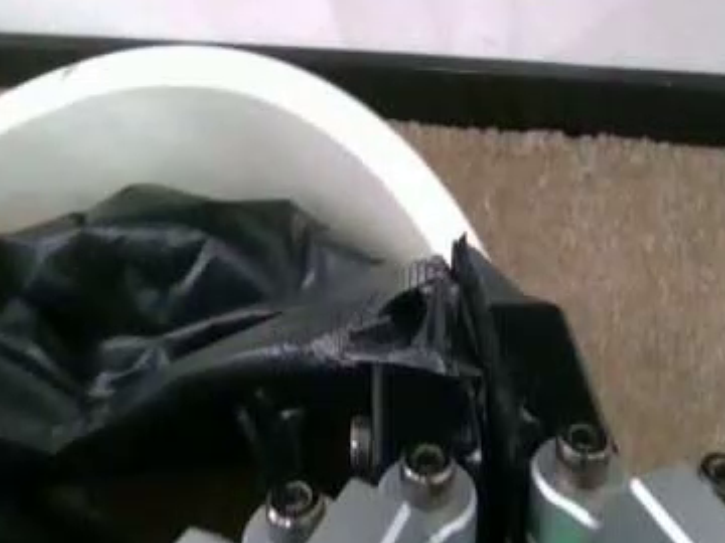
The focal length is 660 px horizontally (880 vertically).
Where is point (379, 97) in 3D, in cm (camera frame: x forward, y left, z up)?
(53.1, -1.4, 10.5)

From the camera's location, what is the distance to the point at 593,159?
0.498 m

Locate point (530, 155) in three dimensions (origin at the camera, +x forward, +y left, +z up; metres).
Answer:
(0.511, -0.132, 0.068)

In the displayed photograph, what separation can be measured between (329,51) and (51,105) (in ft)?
1.013

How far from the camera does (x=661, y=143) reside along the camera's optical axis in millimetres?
492

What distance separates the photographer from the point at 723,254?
1.486 ft

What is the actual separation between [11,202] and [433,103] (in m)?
0.343

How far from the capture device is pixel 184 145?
0.241 metres

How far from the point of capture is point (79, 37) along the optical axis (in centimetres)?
57.9

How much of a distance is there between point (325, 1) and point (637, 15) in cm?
22.0

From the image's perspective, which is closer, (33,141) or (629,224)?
(33,141)

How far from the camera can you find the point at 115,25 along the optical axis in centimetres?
55.8

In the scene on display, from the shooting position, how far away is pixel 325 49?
52.1 centimetres

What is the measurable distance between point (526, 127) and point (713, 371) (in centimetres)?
19.3

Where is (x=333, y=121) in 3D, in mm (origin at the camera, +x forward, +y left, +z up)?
(197, 9, 34)

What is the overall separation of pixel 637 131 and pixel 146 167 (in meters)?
0.383

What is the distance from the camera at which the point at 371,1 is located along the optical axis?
47.8cm

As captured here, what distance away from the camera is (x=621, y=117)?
0.487m

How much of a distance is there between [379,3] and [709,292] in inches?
11.04

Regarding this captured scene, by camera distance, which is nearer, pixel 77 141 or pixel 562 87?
pixel 77 141

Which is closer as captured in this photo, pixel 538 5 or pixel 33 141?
pixel 33 141
